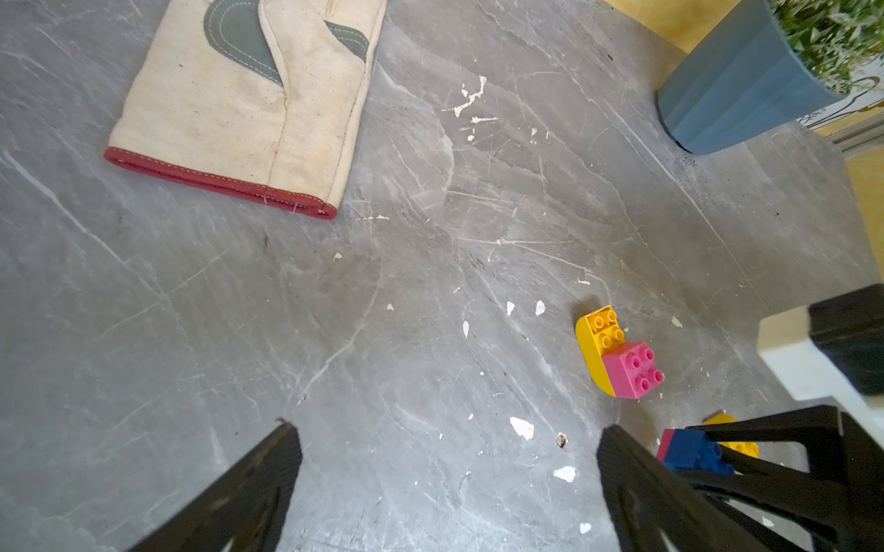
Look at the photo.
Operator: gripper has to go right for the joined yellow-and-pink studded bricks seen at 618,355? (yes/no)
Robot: yes
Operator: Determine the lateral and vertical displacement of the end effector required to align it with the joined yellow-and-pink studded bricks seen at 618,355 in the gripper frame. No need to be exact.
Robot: right by 13 centimeters / down by 8 centimeters
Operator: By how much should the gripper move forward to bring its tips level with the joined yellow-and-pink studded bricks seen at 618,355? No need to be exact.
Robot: 12 centimeters
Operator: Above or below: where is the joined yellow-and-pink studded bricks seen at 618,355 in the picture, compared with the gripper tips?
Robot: above
